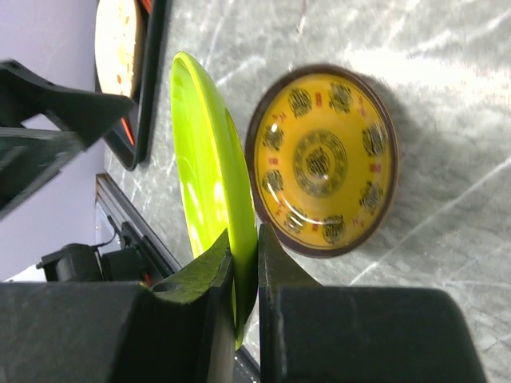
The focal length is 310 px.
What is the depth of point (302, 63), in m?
0.264
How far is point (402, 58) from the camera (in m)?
0.203
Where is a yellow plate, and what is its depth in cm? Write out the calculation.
Location: (322, 143)
Opposite edges: (304, 67), (342, 253)
Apparent size = √((342 - 304)² + (253 - 67)²) = 190 px
Physical size ≈ 14.6 cm
Distance from the camera = focal length × physical size / apparent size = 310 × 14.6 / 190 = 23.8 cm
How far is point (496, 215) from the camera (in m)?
0.174
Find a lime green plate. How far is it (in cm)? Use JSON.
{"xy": [192, 111], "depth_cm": 19.1}
